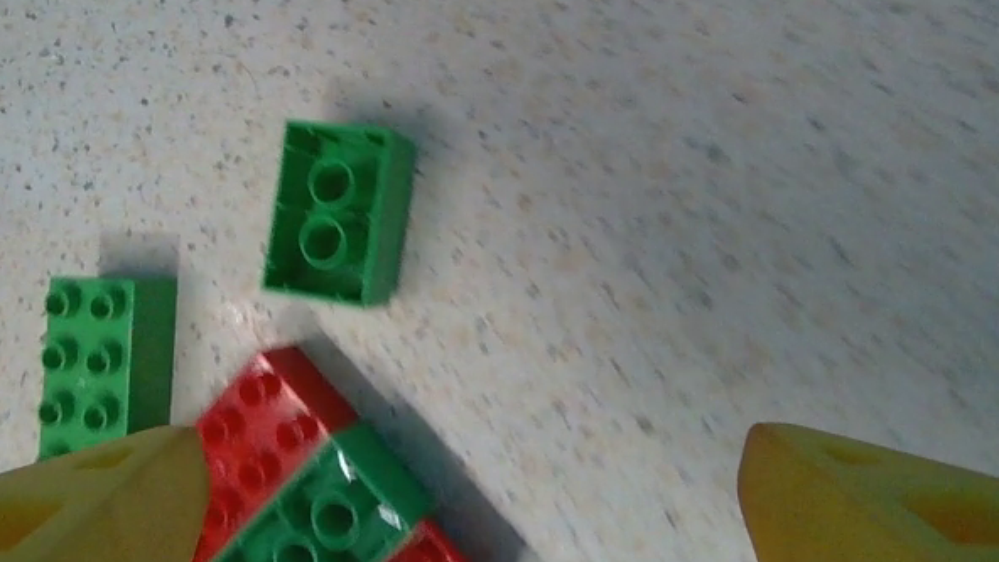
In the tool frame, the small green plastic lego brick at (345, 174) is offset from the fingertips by 3cm to the left, 0cm up and 10cm forward.
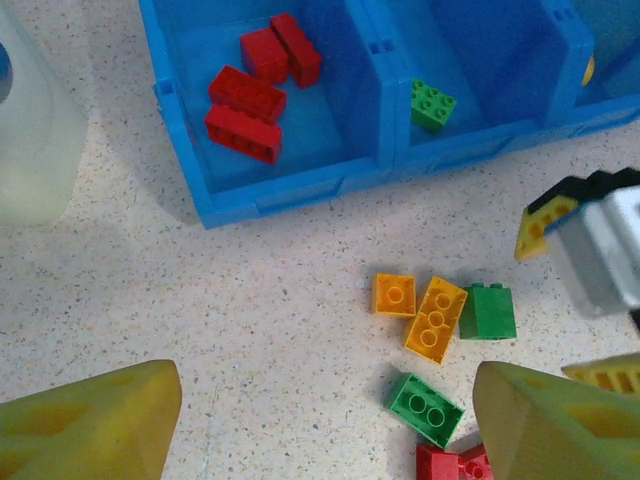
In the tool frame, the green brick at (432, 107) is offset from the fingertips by 10cm to the right, 2cm up and 32cm forward.
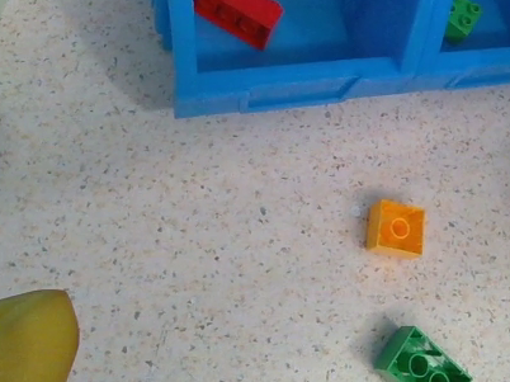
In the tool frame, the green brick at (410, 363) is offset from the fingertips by 5cm to the right, 18cm down and 13cm forward.
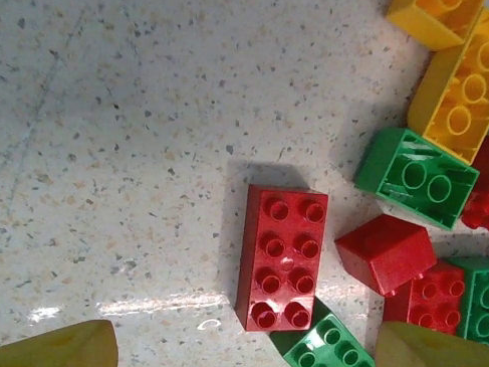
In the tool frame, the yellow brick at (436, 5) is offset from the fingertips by 8cm to the right, 7cm up and 12cm forward.
